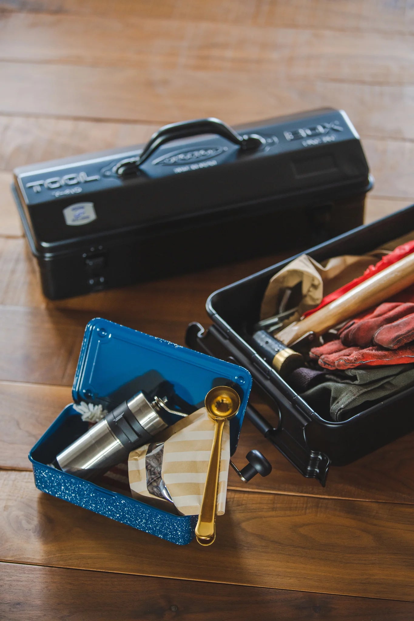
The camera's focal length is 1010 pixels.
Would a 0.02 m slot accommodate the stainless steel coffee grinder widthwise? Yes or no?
no
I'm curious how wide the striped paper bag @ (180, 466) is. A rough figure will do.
Best guess: 0.10 m.
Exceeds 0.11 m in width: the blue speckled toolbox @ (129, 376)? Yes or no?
yes
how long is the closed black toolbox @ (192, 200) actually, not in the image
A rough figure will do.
Somewhere around 0.42 m.
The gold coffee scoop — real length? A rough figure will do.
I make the gold coffee scoop about 0.15 m.
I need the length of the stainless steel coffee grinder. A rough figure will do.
I make the stainless steel coffee grinder about 0.12 m.
